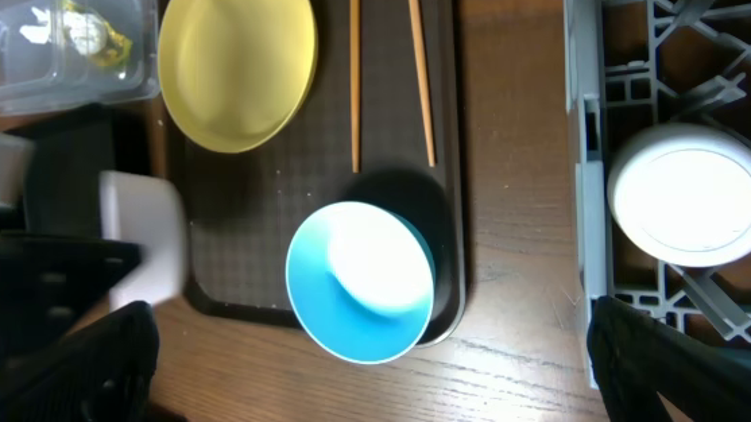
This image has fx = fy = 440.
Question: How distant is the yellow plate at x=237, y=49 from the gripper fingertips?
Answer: The gap between the jaw tips and the yellow plate is about 36.8 cm.

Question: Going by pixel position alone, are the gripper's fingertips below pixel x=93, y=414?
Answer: No.

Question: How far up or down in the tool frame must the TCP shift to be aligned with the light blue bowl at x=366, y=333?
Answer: The up/down offset of the light blue bowl at x=366, y=333 from the tool axis, in the tool frame, is 18.6 cm down.

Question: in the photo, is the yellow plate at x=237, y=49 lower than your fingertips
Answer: No.

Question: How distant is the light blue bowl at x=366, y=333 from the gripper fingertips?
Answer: The gap between the jaw tips and the light blue bowl is about 26.8 cm.

